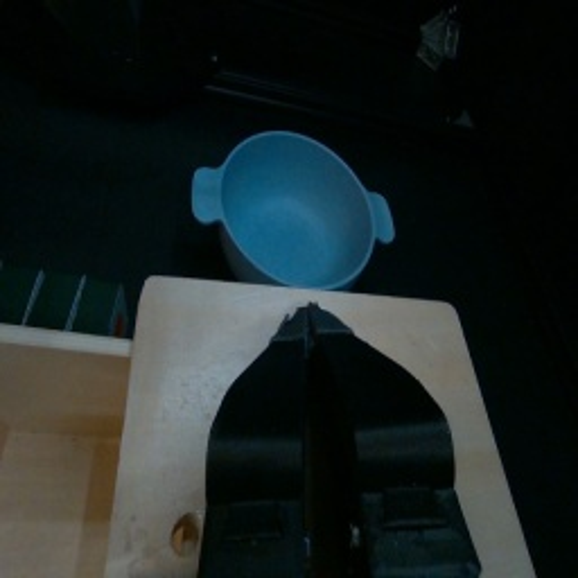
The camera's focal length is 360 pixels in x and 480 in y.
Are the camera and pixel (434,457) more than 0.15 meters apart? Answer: No
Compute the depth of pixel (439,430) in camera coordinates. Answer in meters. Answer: 0.073 meters
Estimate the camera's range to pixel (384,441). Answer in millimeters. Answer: 72 millimeters
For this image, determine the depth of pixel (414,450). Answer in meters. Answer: 0.072 meters
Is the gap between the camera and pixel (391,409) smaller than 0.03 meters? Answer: No
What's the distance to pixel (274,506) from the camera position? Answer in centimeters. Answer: 7.1 centimeters
